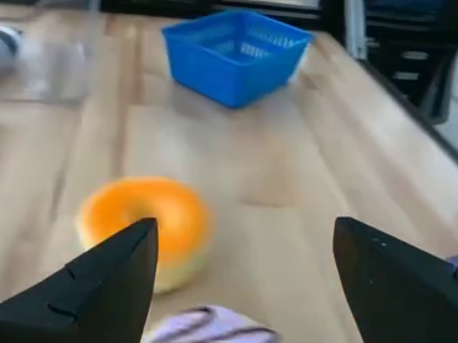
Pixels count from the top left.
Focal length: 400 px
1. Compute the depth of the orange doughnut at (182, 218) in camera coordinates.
Approx. 24.5 cm
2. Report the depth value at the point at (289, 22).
Approx. 66.1 cm
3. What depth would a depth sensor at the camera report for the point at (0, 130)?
Approx. 32.8 cm
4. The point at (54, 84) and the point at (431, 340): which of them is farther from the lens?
The point at (54, 84)
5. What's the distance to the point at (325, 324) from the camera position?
Approx. 23.6 cm
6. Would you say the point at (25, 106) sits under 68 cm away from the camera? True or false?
True
